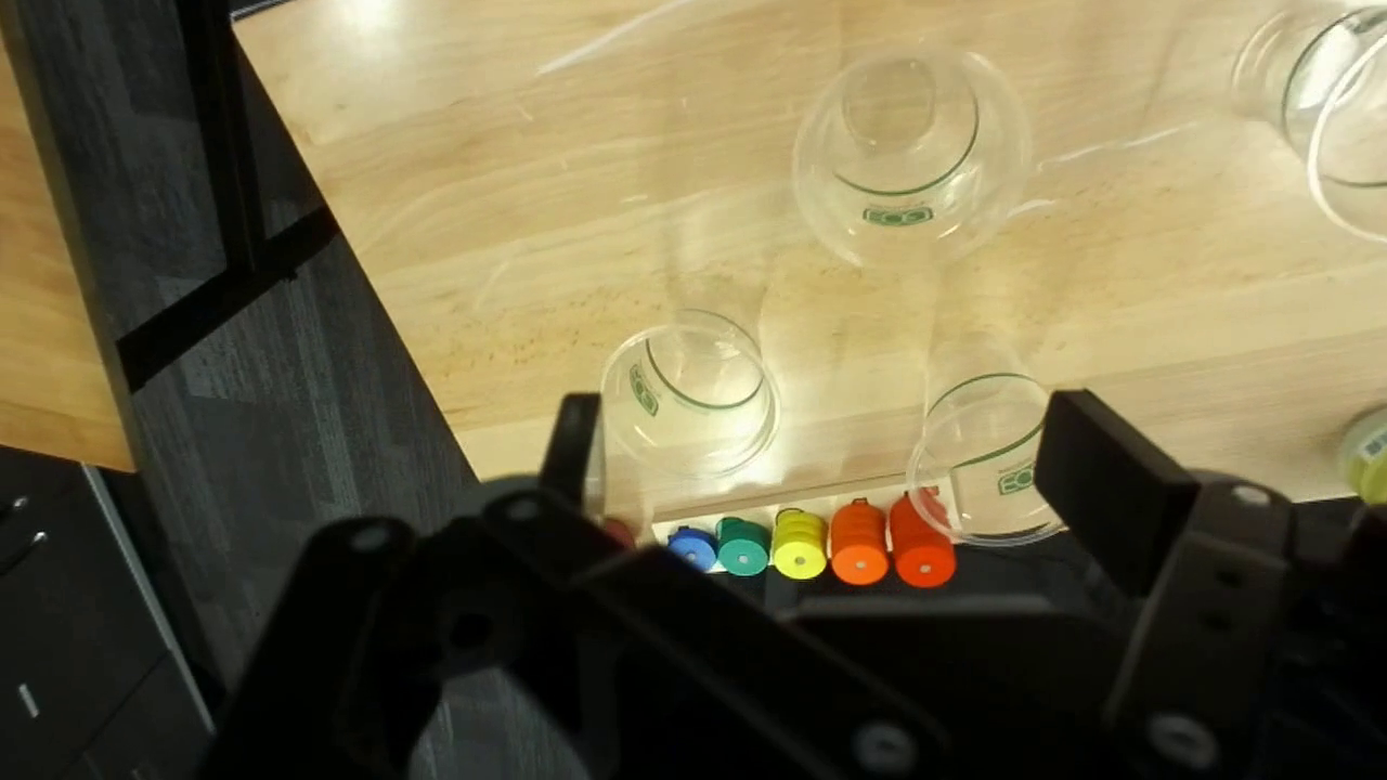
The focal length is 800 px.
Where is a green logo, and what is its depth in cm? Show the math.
Pixel: (647, 399)
Edges: (630, 369), (656, 414)
Apparent size = √((656 − 630)² + (414 − 369)²) = 52 px
True size ≈ 3.7 cm
Depth = focal length × true size ÷ apparent size = 800 × 3.7 ÷ 52 = 56.9 cm
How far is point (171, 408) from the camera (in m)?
1.841
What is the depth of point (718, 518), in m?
0.592
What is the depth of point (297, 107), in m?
0.479
